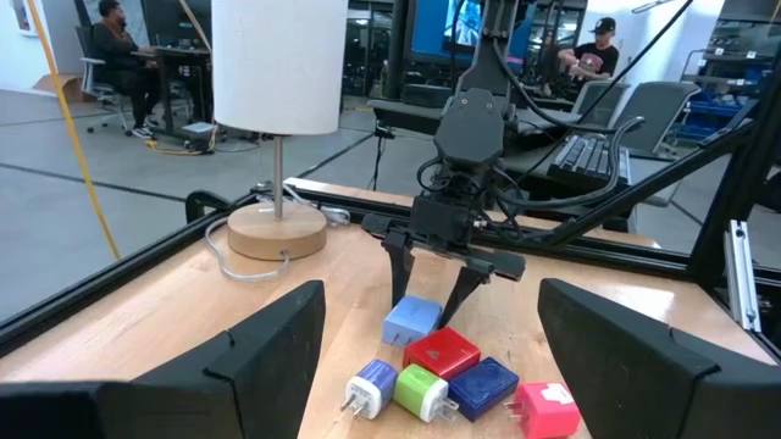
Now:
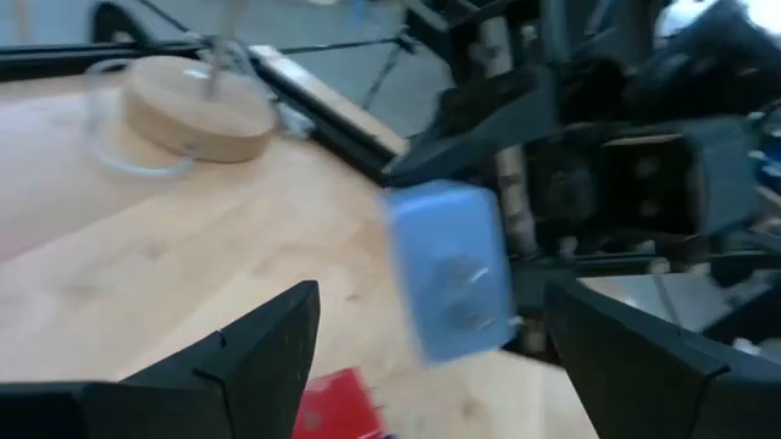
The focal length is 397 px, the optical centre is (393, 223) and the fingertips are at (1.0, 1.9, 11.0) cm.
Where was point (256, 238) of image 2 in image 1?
[349, 289]
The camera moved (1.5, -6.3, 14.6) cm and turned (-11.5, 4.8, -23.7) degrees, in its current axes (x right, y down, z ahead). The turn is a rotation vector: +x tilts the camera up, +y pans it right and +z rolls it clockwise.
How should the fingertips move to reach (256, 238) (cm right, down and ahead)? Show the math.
Same point in image 1: (349, 289)
Lens distortion: small
With the camera's turn undone = (349, 289) rotated by (11.5, -4.8, 23.7) degrees = (309, 181)
Shift in y = 181 − 238 = -57 px
Pixels from centre = 181 − 223 = -42 px
Depth = (focal length × move down − pixels from centre × move ahead) ÷ shift = (397 × (-6.3) − (-42) × 14.6) ÷ (-57) = (-2501.1 − (-613.2)) ÷ (-57) = -1887.9 ÷ (-57) = 33.1 cm
Right of the camera = (x − centre x) × depth ÷ focal length = (256 − 393) × 33.1 ÷ 397 = -11.4 cm
Down from the camera = (y − centre y) × depth ÷ focal length = (238 − 223) × 33.1 ÷ 397 = 1.3 cm
Offset = (right, down, depth) − fingertips = (-11.4, 1.3, 33.1) − (1.0, 1.9, 11.0) = (-12.4, -0.6, 22.1) cm
Between the fingers? no
